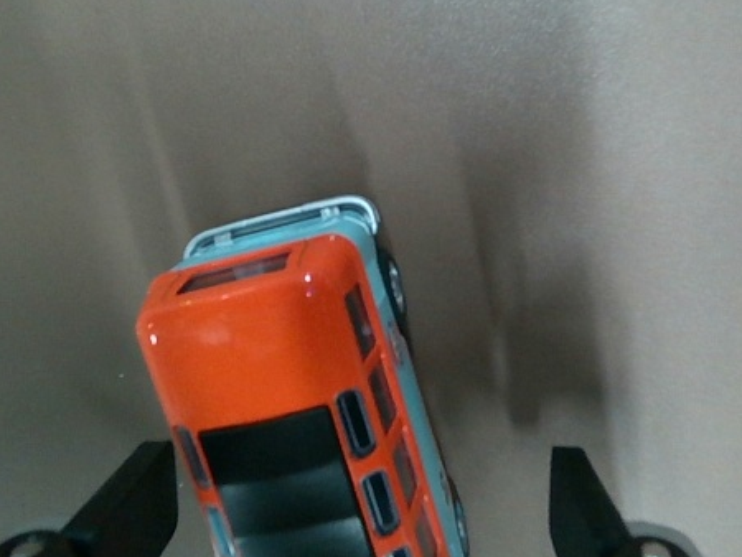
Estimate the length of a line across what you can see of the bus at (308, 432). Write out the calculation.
Real size: about 5.3 cm
Endpoints: (185, 465), (423, 402)
Apparent size = sqrt((423 - 185)^2 + (465 - 402)^2) = 246 px
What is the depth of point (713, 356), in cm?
16.6
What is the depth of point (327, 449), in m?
0.122
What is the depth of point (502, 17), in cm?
15.0
